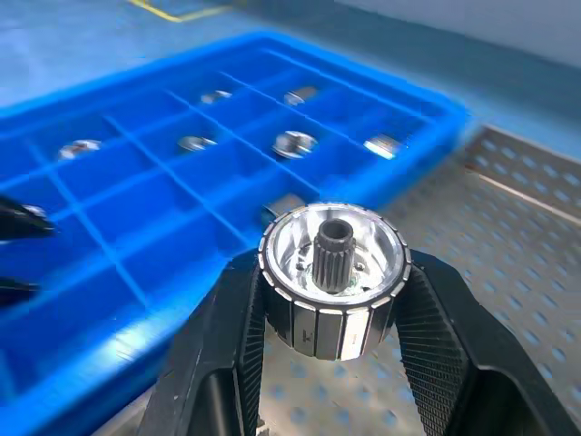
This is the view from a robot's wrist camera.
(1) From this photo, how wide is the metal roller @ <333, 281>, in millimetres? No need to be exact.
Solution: 31
